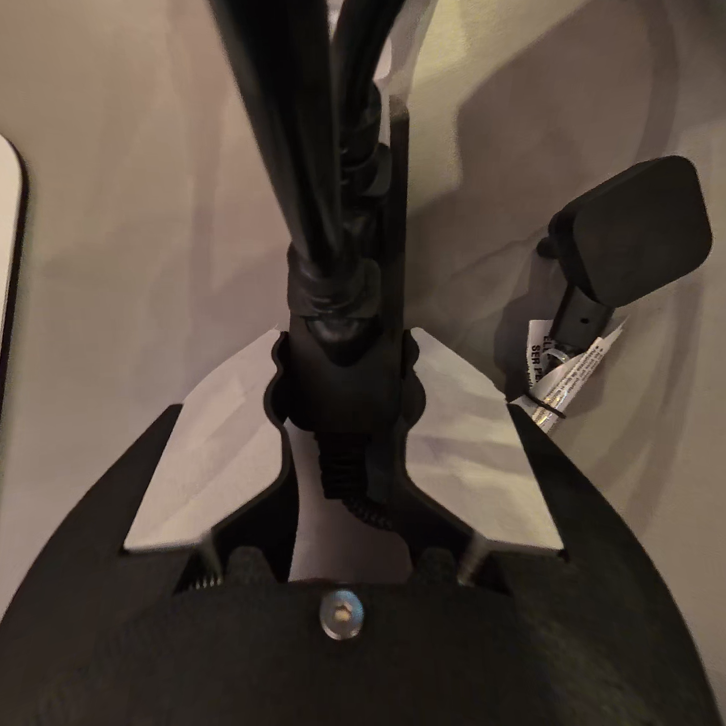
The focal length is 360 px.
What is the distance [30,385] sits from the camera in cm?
15.0

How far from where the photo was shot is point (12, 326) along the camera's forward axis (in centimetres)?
15.1

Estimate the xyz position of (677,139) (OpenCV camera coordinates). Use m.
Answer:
(0.121, -0.086, 0.146)

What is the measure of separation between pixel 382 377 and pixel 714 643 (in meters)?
0.156

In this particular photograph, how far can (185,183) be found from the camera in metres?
0.152

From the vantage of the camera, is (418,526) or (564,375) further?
(564,375)

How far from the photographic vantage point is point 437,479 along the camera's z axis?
7.3cm

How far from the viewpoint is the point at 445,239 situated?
0.485 ft

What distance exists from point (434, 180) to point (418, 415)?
4.12 inches

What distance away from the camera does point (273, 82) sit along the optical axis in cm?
3.5

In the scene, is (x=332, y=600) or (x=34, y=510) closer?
(x=332, y=600)

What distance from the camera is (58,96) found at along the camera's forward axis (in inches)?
6.12

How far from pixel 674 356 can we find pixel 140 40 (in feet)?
0.848

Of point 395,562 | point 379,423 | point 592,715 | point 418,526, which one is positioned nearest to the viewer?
point 592,715

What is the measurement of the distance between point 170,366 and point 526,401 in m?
0.141

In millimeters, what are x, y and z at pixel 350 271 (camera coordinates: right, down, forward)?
(-3, -20, 78)

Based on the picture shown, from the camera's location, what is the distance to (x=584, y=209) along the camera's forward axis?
0.346ft

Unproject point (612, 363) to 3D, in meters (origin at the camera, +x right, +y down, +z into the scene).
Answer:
(0.095, 0.000, 0.143)

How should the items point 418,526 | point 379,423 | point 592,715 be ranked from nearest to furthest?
point 592,715 < point 418,526 < point 379,423

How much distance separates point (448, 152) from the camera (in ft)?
0.490

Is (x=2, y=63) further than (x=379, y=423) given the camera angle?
Yes

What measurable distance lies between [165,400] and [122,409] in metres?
0.019
